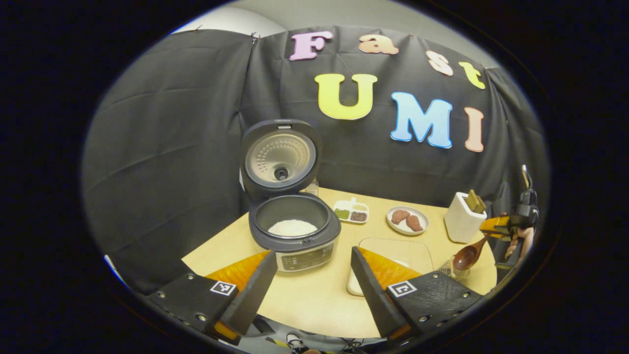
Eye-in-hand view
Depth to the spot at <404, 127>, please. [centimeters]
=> Approx. 68.9 centimeters
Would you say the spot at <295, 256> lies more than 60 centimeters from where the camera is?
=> No
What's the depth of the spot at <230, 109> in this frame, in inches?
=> Approx. 31.7 inches
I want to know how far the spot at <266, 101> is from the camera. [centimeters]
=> Approx. 81.8 centimeters
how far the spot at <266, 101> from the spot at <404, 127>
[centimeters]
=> Approx. 82.0 centimeters
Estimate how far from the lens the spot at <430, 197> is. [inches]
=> Approx. 30.5 inches
